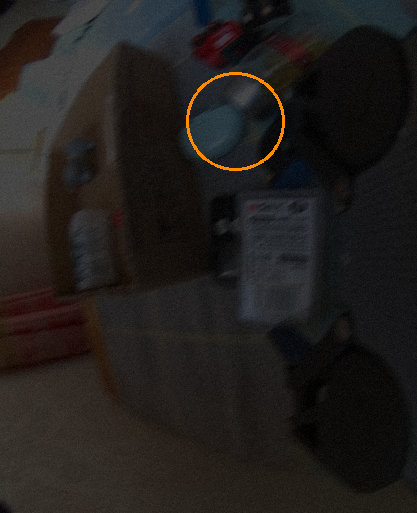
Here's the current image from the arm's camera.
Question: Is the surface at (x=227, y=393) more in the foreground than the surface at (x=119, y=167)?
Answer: Nope.

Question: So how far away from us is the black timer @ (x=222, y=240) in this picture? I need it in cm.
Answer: 18.0

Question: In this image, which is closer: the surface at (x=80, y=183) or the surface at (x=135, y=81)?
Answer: surface at (x=135, y=81)

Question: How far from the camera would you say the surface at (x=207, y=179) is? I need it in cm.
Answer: 19.6

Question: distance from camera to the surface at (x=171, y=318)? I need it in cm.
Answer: 23.7

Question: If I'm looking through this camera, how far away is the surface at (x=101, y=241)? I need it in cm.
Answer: 23.6

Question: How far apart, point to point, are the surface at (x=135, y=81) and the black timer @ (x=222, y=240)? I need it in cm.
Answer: 16.4

